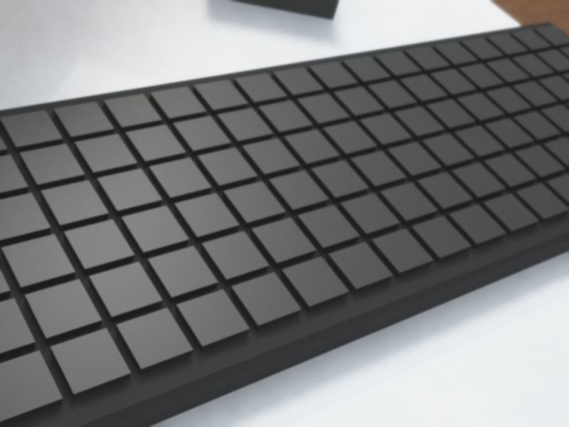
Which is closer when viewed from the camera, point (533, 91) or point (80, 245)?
point (80, 245)

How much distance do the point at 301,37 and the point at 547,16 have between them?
96.48 inches

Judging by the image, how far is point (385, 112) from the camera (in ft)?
1.09

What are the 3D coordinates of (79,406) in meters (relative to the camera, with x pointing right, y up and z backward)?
(-0.053, -0.050, -0.202)

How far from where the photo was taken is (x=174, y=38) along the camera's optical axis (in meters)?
0.36

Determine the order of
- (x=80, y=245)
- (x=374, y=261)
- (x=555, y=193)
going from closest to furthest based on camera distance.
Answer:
1. (x=80, y=245)
2. (x=374, y=261)
3. (x=555, y=193)

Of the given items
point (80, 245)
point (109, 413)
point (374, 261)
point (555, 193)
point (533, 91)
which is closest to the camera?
point (109, 413)

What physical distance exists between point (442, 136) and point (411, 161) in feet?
0.09

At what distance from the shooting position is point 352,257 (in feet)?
0.86

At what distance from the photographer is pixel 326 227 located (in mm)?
269

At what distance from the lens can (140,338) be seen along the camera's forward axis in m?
0.22

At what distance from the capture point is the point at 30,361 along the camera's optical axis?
205 mm

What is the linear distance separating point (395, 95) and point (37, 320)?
188 millimetres

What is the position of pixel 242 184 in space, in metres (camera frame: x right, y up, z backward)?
(-0.015, 0.010, -0.278)

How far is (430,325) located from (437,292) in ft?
0.04

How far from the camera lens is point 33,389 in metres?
0.20

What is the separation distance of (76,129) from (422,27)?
225 millimetres

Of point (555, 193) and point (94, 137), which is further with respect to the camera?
point (555, 193)

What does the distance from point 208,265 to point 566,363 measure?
13.1 cm

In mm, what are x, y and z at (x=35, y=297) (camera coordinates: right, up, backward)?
(-70, -23, -220)

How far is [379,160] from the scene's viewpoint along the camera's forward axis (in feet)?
1.00

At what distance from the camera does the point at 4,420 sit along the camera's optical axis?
0.630 ft

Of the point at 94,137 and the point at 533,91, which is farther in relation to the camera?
the point at 533,91
